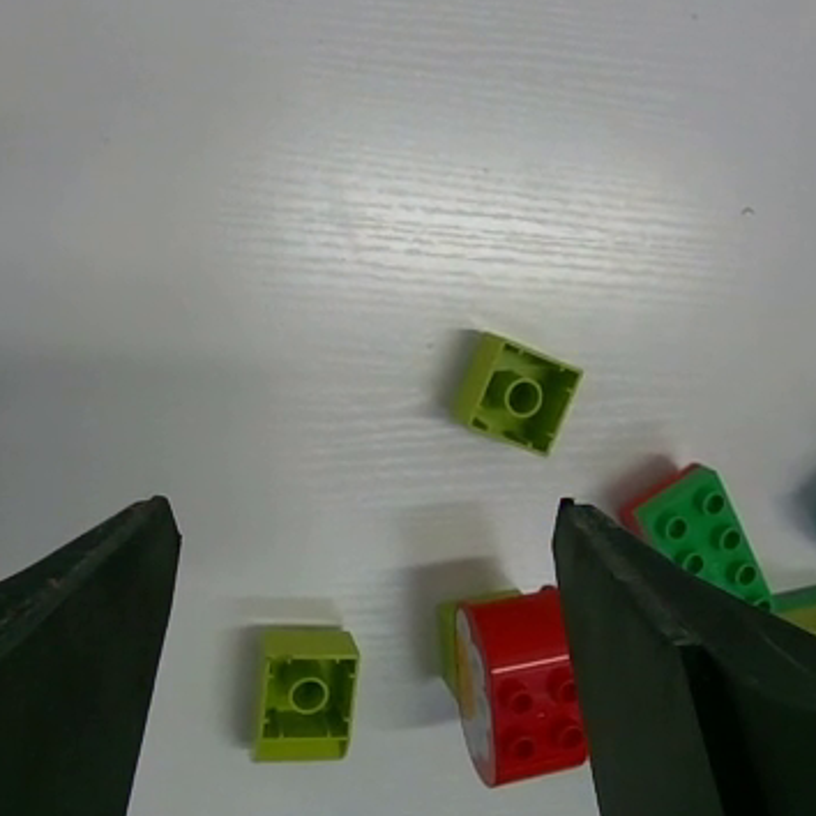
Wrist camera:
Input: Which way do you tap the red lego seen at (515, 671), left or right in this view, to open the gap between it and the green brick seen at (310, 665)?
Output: Right
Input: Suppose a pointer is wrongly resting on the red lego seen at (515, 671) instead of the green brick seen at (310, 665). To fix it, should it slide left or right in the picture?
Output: Left
